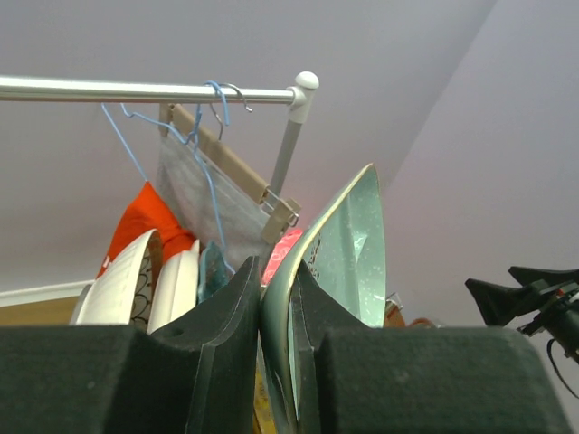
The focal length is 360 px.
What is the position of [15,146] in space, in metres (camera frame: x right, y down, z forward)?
(-0.422, -0.115, 0.535)

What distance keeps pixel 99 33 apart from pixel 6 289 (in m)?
0.544

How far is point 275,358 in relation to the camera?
10.7 centimetres

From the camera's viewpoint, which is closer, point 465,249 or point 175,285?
point 175,285

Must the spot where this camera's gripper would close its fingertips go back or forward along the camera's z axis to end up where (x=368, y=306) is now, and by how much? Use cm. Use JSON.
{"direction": "forward", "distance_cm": 11.5}

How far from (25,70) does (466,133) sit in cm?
86.2

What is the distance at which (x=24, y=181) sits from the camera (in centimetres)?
57.6

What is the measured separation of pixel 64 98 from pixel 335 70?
21.06 inches

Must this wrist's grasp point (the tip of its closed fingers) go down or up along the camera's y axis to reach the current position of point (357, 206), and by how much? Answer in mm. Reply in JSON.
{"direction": "up", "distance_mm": 29}

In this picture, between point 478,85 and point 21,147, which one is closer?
point 21,147

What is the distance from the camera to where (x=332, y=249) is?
215 millimetres

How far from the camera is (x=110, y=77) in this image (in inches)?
20.95

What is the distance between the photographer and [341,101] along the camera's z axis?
2.515 feet

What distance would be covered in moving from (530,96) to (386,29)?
1.078 feet

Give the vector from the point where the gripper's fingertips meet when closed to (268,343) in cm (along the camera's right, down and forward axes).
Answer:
(-0.1, 2.0, -3.7)

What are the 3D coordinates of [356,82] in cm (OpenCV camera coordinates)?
(13.8, -29.4, 74.8)

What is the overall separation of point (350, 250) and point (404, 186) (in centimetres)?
82.8

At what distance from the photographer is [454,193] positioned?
2.893 ft

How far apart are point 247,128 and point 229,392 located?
0.680 meters

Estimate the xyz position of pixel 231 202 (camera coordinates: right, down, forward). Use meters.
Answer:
(-0.077, -0.024, 0.447)

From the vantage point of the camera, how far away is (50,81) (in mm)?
285

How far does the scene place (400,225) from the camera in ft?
3.400

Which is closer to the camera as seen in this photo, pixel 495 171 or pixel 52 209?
pixel 52 209

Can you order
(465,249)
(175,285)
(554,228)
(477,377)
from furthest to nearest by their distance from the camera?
1. (465,249)
2. (554,228)
3. (175,285)
4. (477,377)

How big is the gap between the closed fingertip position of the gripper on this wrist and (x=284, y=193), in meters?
0.737

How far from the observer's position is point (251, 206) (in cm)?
42.8

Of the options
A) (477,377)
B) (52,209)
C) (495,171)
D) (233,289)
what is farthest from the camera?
(495,171)
